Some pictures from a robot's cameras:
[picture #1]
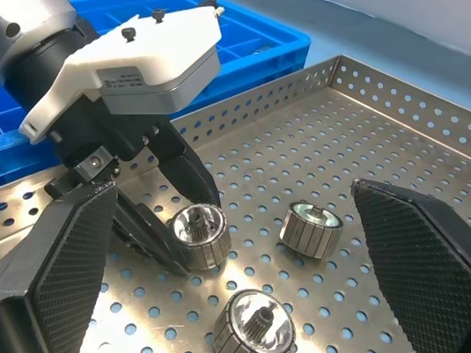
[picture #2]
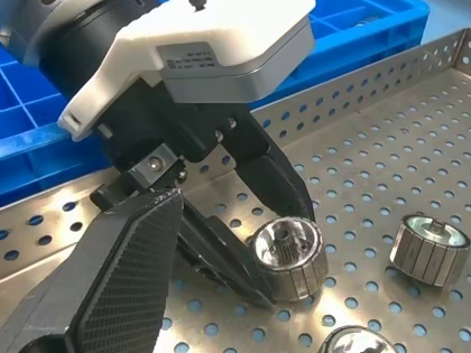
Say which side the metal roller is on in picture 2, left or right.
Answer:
right
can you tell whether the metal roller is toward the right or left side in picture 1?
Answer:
right
